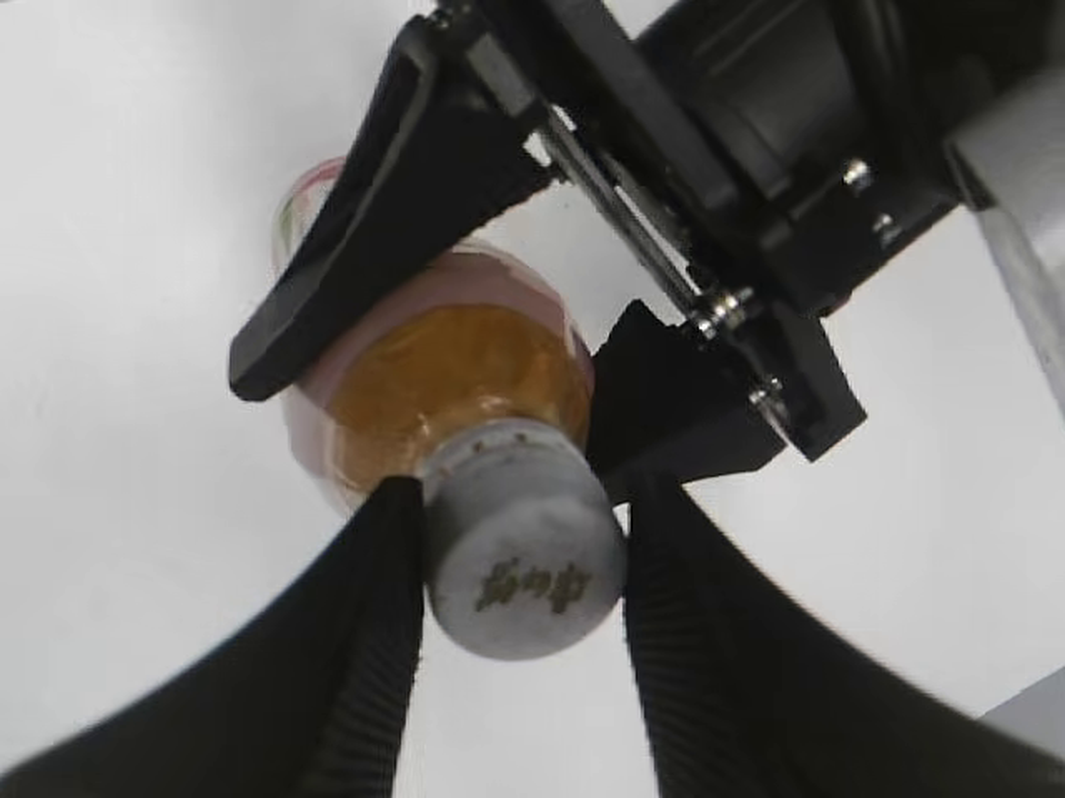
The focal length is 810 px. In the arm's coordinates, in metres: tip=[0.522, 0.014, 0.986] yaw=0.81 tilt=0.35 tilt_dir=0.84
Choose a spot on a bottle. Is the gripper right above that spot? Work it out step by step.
Bottle: at (456, 386)
Spot straight below the gripper: (528, 539)
Gap right in the picture ≈ -0.002 m
Gap up in the picture ≈ 0.012 m
Picture right, in the arm's axes = (cos(yaw), sin(yaw)) = (cos(0.81), sin(0.81)) = (0.689, 0.724)
Picture up, in the arm's axes = (-sin(yaw), cos(yaw)) = (-0.724, 0.689)
Move = gap right · picture right + gap up · picture up = -0.002 · (0.689, 0.724) + 0.012 · (-0.724, 0.689) = (-0.010, 0.007) m
Goal = tip + move = (0.522, 0.014) + (-0.010, 0.007) = (0.512, 0.021) m
Distance to move = √((-0.010)² + 0.007²) = 0.012 m
Lined up (within 0.02 m)? 0.012 < 0.02, so yes
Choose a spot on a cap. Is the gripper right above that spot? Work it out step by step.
Cap: at (523, 539)
Spot straight below the gripper: (528, 539)
Gap right in the picture ≈ -0.005 m
Gap up in the picture ≈ 0.009 m
Picture right, in the arm's axes = (cos(yaw), sin(yaw)) = (cos(0.81), sin(0.81)) = (0.689, 0.724)
Picture up, in the arm's axes = (-sin(yaw), cos(yaw)) = (-0.724, 0.689)
Move = gap right · picture right + gap up · picture up = -0.005 · (0.689, 0.724) + 0.009 · (-0.724, 0.689) = (-0.010, 0.003) m
Goal = tip + move = (0.522, 0.014) + (-0.010, 0.003) = (0.512, 0.017) m
Distance to move = √((-0.010)² + 0.003²) = 0.010 m
Lined up (within 0.02 m)? 0.010 < 0.02, so yes
